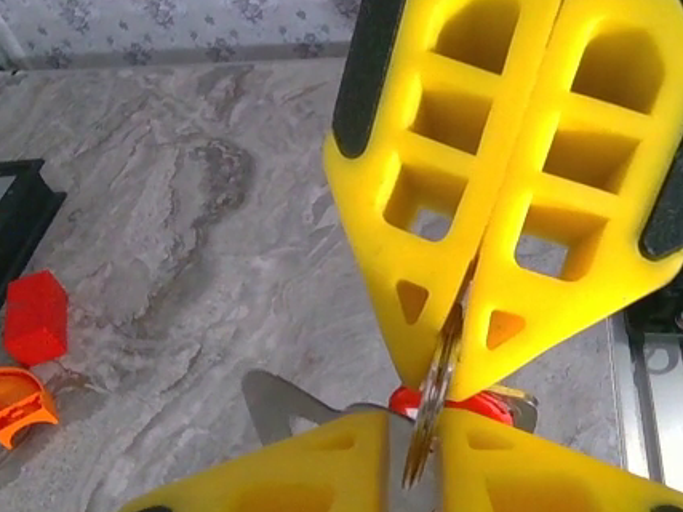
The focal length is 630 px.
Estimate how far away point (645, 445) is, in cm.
34.2
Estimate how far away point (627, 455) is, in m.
0.34
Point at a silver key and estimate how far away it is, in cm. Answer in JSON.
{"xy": [431, 405], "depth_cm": 8.6}
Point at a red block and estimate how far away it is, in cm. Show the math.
Pixel: (37, 314)
Edge pixels: (35, 272), (35, 365)
Size in the image = 365 − 272 = 93 px
Physical size ≈ 6.8 cm
Distance from the camera = focal length × physical size / size in the image = 630 × 6.8 / 93 = 46.1 cm
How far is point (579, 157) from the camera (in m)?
0.09
